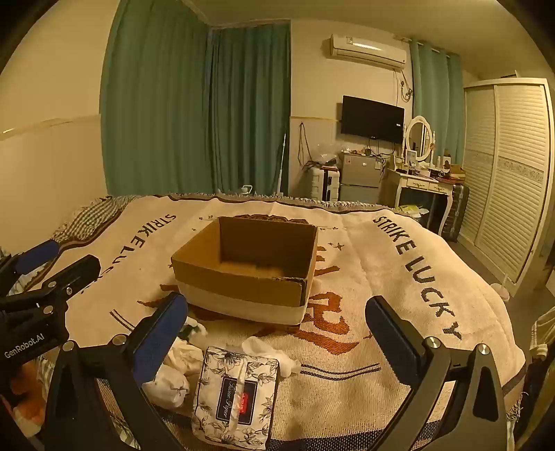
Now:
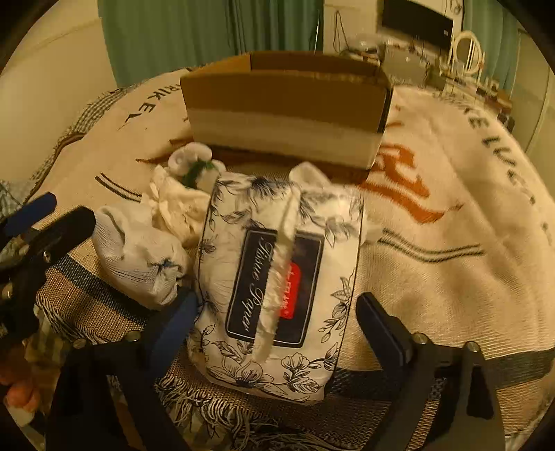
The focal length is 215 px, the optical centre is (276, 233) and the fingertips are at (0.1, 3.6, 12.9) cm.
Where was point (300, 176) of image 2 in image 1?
[248, 345]
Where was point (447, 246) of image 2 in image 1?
[354, 368]
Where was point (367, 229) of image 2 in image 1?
[291, 367]
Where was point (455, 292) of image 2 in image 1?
[349, 398]
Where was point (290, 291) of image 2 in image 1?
[244, 403]
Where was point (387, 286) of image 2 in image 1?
[304, 398]
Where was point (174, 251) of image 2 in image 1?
[184, 382]
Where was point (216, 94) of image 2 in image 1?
[196, 277]
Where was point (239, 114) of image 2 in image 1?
[212, 293]
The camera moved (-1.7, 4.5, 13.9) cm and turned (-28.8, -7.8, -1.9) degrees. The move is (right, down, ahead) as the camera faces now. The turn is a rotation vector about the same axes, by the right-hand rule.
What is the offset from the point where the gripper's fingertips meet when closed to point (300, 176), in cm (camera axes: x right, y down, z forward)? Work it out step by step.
Same point in image 1: (248, 345)
Lens distortion: too large to triangulate
Depth ~ 14.6 cm
Right of the camera = (x - centre x) * depth / focal length = (300 - 276) * 14.6 / 215 = 1.6 cm
Down from the camera = (y - centre y) * depth / focal length = (176 - 233) * 14.6 / 215 = -3.9 cm
Offset = (right, down, depth) - fingertips = (1.6, -3.9, 14.6) - (0.1, 3.6, 12.9) = (1.5, -7.5, 1.7) cm
If I closed now, would that point be between the fingertips? no
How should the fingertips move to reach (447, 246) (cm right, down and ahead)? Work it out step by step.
Same point in image 1: (354, 368)
Lens distortion: too large to triangulate
Depth ~ 15.4 cm
Right of the camera ~ 16.1 cm
Down from the camera ~ 1.3 cm
Offset = (right, down, depth) - fingertips = (16.1, 1.3, 15.4) - (0.1, 3.6, 12.9) = (16.0, -2.3, 2.5) cm
If I closed now, would that point be between the fingertips? no
